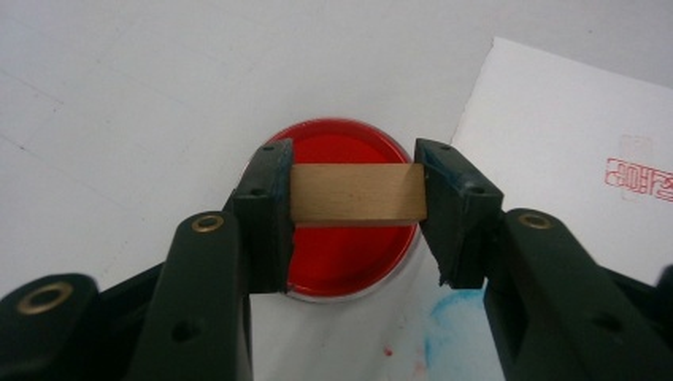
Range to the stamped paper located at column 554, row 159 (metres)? Somewhere near 0.155 metres.
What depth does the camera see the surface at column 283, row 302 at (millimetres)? 144 millimetres.
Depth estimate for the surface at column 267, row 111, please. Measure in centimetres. 17.3 centimetres or so.
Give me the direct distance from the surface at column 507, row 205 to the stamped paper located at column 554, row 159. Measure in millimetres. Approximately 32 millimetres.
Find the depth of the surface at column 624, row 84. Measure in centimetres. Roughly 16.4 centimetres from the viewpoint.
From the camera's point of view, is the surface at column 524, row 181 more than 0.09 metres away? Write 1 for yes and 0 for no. 1
